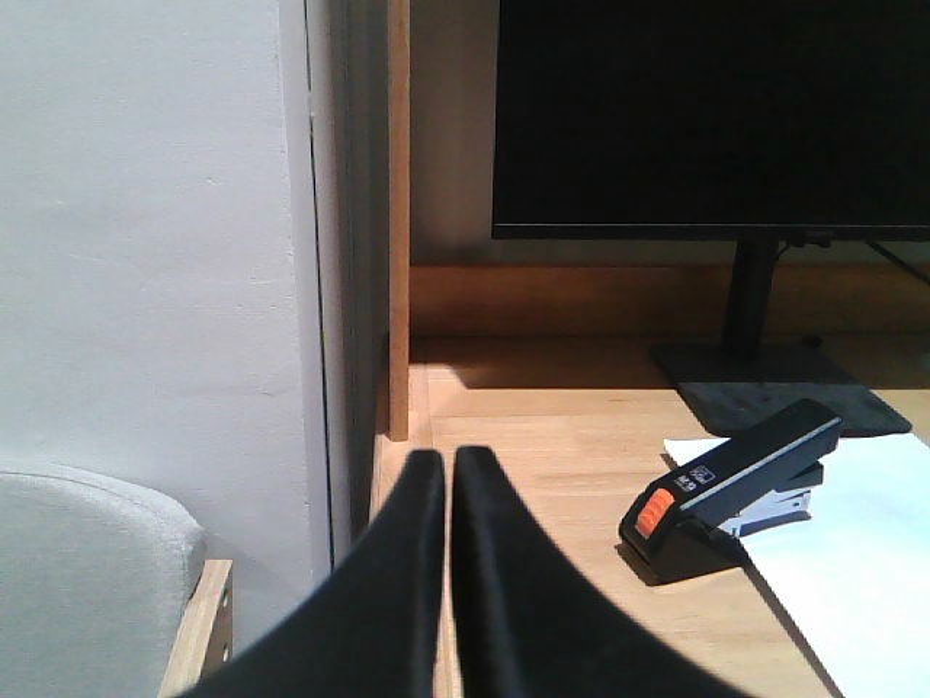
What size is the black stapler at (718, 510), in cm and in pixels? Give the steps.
Real size ≈ 14.2 cm
Edges: (637, 555), (835, 446)
Apparent size = sqrt((835 - 637)^2 + (555 - 446)^2) = 226 px
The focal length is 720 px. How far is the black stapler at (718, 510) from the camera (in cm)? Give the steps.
Distance = focal length * real size / apparent size = 720 * 14.2 / 226 = 45.2 cm
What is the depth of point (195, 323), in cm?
52.8
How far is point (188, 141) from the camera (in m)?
0.481
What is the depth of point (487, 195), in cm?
75.2
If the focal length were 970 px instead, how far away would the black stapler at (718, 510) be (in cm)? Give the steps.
Distance = focal length * real size / apparent size = 970 * 14.2 / 226 = 60.9 cm
